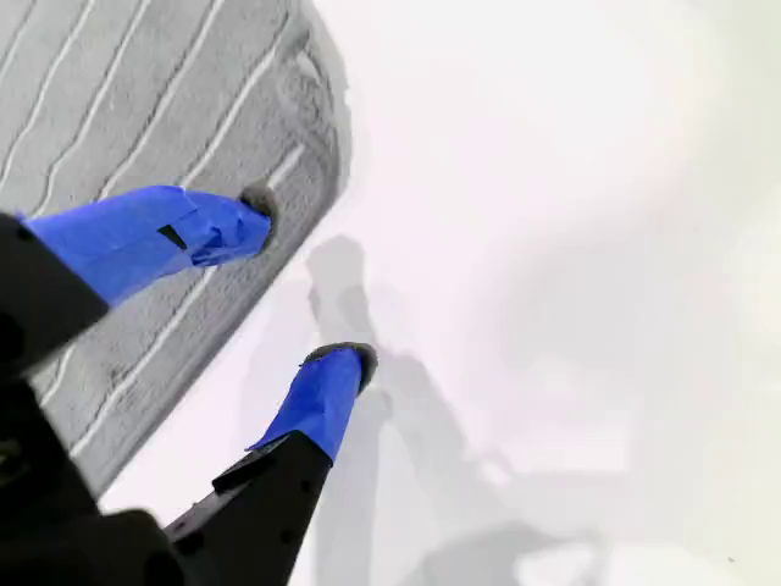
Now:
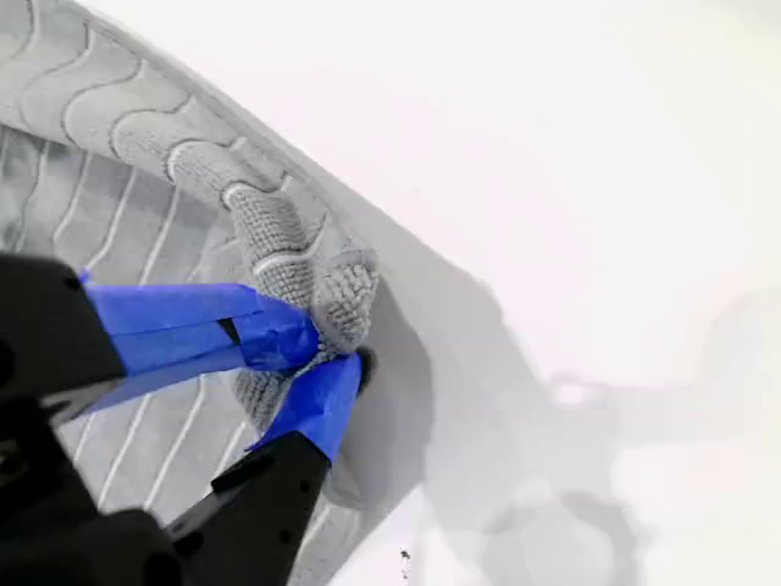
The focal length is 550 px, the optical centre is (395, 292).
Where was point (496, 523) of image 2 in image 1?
hidden
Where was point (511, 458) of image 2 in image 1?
hidden
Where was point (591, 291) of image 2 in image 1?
[441, 247]
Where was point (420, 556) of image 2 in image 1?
hidden
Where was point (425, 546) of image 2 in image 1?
hidden
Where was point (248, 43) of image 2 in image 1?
out of view
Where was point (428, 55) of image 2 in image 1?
out of view
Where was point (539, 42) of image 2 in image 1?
out of view
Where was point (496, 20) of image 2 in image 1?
out of view
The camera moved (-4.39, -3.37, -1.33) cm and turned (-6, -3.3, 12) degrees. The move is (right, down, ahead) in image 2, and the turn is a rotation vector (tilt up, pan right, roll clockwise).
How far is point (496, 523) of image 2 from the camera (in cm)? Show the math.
Match in image 1: hidden, so can't triangulate
Depth ≈ 20.2 cm
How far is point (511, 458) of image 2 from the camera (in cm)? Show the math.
Match in image 1: hidden, so can't triangulate
Depth ≈ 19.5 cm
